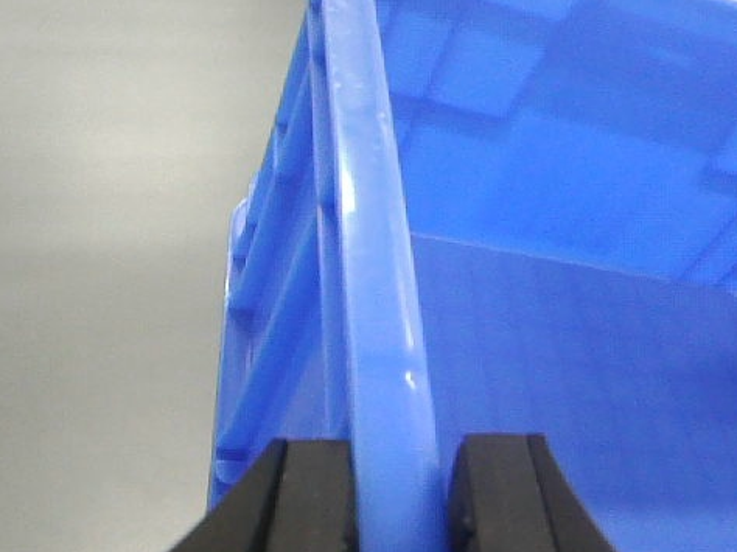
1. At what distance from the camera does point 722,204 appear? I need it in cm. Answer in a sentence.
The distance between the lens and point 722,204 is 40.2 cm.
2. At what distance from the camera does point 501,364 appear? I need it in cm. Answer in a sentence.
The distance between the lens and point 501,364 is 36.1 cm.
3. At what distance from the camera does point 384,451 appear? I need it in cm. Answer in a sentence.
The distance between the lens and point 384,451 is 11.2 cm.
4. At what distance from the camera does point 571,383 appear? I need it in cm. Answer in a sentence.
The distance between the lens and point 571,383 is 37.2 cm.
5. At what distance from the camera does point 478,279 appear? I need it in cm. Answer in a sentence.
The distance between the lens and point 478,279 is 38.6 cm.
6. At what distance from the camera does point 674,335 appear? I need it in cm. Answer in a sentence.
The distance between the lens and point 674,335 is 41.5 cm.
